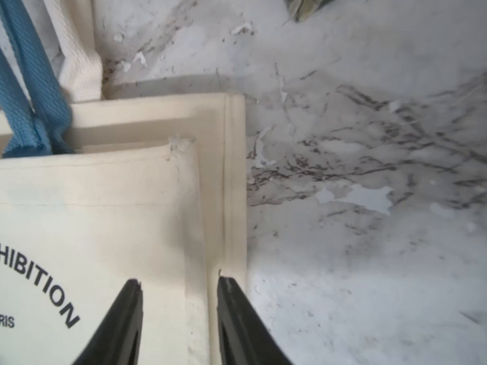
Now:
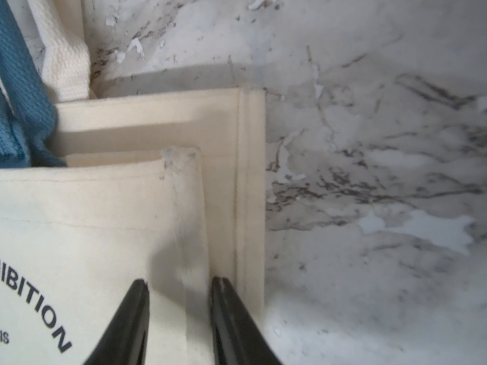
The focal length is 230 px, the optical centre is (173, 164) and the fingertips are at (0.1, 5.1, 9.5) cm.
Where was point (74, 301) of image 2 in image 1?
[83, 277]
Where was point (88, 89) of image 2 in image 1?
[100, 92]
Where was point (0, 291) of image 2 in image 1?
[6, 277]
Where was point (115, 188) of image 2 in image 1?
[129, 169]
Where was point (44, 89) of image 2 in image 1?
[61, 91]
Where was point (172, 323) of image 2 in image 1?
[173, 284]
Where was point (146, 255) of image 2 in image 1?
[151, 226]
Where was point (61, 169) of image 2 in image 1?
[83, 154]
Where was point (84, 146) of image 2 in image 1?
[96, 139]
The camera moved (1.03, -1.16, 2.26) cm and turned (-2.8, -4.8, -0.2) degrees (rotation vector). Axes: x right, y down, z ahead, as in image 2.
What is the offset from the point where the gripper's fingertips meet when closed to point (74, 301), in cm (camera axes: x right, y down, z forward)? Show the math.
In image 1: (83, 277)
Lens distortion: small
Corrected for the turn = (83, 277) rotated by (2.8, 4.8, 0.2) degrees = (106, 260)
Disparity in y = 260 - 301 = -41 px
Pixels from centre = 260 - 164 = 96 px
Depth = (focal length * move down - pixels from centre * move ahead) / disparity = (230 * (-1.16) - 96 * 2.26) / (-41) = (-266.8 - 216.96) / (-41) = -483.76 / (-41) = 11.8 cm
Right of the camera ~ -5.1 cm
Down from the camera ~ 6.6 cm
Offset = (right, down, depth) - fingertips = (-5.1, 6.6, 11.8) - (0.1, 5.1, 9.5) = (-5.2, 1.5, 2.3) cm
Would closing now pinch that exact spot? no
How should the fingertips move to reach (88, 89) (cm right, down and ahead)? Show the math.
In image 1: (100, 92)
Lens distortion: small
Corrected for the turn = (100, 92) rotated by (2.8, 4.8, 0.2) degrees = (120, 81)
Disparity in x = 120 - 88 = 32 px
Pixels from centre = 120 - 173 = -53 px
Depth = (focal length * move right - pixels from centre * move ahead) / disparity = (230 * 1.03 - (-53) * 2.26) / 32 = (236.9 - (-119.78)) / 32 = 356.68 / 32 = 11.1 cm
Right of the camera ~ -4.2 cm
Down from the camera ~ -3.4 cm
Offset = (right, down, depth) - fingertips = (-4.2, -3.4, 11.1) - (0.1, 5.1, 9.5) = (-4.3, -8.5, 1.6) cm
Would closing now pinch that exact spot? no
